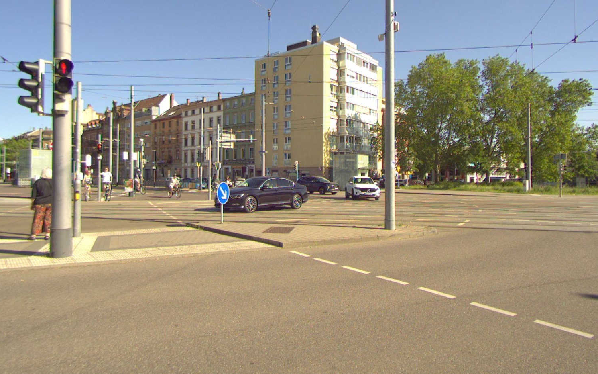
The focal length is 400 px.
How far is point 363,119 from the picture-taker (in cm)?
7190

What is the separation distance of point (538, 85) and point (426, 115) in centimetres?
2381

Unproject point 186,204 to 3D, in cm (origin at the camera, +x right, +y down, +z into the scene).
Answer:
(-529, 77, 1828)

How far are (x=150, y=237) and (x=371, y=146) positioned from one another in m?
57.4

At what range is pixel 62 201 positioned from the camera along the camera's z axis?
21.1 feet

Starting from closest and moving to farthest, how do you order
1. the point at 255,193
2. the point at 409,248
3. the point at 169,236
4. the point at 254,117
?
1. the point at 409,248
2. the point at 169,236
3. the point at 255,193
4. the point at 254,117

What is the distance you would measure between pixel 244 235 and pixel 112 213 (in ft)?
23.3

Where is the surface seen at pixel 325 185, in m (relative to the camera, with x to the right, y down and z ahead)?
(2.37, -0.16, 35.91)

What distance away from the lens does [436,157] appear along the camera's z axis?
64676mm

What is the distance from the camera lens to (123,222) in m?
11.4

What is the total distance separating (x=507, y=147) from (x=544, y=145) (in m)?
13.2

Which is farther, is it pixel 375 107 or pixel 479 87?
pixel 375 107

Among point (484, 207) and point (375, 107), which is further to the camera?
point (375, 107)

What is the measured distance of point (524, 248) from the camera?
27.8 ft

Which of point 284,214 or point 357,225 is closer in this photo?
point 357,225

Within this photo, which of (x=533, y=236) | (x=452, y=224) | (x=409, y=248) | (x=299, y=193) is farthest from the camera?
(x=299, y=193)

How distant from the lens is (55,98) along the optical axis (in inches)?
243

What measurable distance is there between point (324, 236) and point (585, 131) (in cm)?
7067

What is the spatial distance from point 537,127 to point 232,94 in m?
52.0

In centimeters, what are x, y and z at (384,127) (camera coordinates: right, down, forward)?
(216, -147, 1016)

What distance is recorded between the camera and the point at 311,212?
1494cm

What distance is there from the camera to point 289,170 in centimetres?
6839

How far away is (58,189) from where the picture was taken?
6385mm
